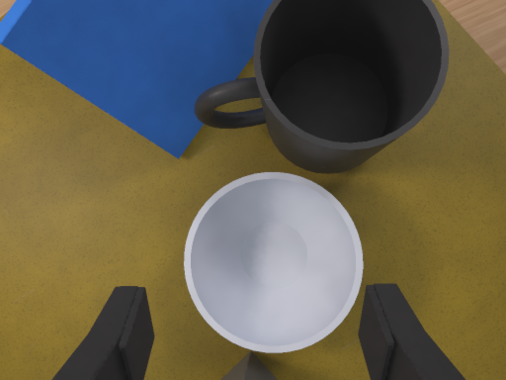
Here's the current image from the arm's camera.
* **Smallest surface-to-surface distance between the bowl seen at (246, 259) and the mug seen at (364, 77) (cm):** 0.9 centimeters
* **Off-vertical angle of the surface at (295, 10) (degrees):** 0 deg
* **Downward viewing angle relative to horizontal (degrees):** 84 deg
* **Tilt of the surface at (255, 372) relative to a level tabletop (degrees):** 90 deg
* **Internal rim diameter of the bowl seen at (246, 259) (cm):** 9.3 centimeters
